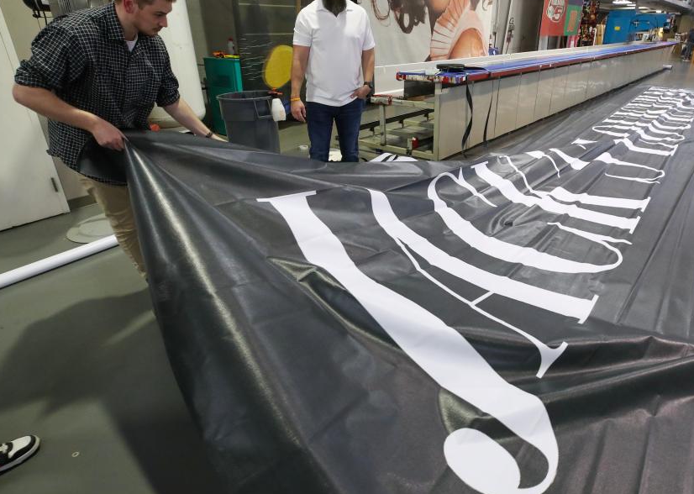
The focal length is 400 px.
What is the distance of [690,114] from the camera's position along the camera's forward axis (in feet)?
12.0

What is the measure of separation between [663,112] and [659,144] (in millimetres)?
1508

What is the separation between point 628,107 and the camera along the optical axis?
3941mm

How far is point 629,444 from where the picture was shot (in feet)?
2.58

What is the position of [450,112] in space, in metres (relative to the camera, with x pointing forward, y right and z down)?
(3.20, 0.86, -1.11)

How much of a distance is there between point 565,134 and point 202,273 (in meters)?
2.86

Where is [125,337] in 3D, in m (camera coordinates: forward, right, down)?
(1.62, -0.86, 0.35)

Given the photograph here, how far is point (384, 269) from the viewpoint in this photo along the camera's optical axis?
49.8 inches

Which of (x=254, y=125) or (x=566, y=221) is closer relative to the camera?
(x=566, y=221)

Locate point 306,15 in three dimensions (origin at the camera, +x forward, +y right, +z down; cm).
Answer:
(219, -22, -129)

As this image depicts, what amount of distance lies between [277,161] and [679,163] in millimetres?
2448

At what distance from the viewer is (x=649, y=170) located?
2.25 meters

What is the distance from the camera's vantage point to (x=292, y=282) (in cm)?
105

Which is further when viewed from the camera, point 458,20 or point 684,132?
point 458,20

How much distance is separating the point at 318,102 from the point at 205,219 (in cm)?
149

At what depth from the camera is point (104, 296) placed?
188 centimetres

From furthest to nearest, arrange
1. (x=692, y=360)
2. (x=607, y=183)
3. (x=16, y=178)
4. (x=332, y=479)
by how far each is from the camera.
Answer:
(x=16, y=178) > (x=607, y=183) > (x=692, y=360) > (x=332, y=479)

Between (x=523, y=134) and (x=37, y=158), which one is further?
(x=523, y=134)

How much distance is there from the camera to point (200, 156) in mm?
1375

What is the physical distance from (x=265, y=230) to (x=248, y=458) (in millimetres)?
658

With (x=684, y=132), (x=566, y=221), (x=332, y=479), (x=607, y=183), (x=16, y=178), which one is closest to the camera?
(x=332, y=479)

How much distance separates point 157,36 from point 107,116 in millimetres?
338

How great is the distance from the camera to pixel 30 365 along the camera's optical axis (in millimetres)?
1516
